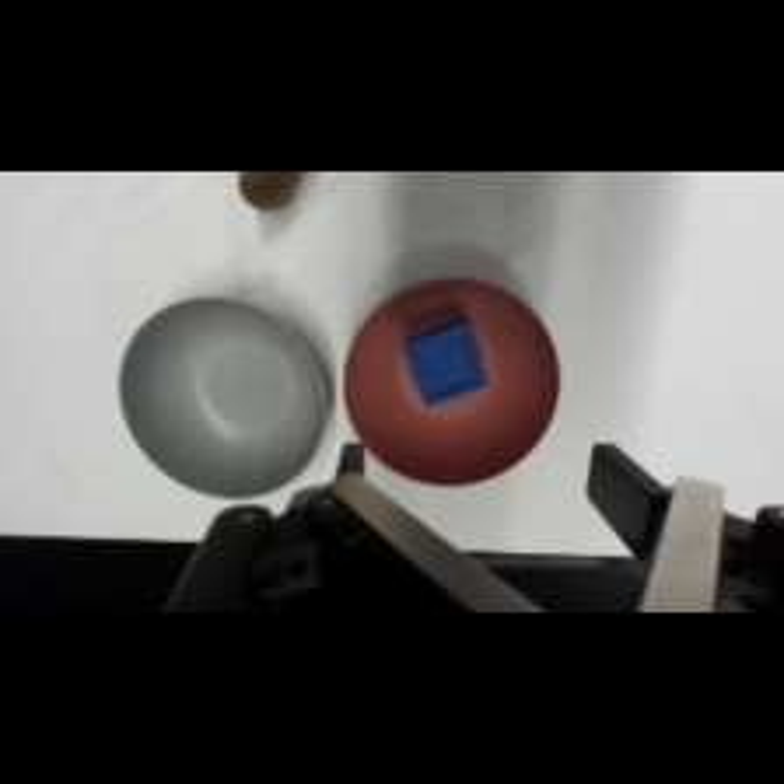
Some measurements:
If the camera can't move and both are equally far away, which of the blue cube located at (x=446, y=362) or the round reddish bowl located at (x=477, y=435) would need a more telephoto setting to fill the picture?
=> the blue cube
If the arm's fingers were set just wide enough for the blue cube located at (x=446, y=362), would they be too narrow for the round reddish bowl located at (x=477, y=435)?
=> yes
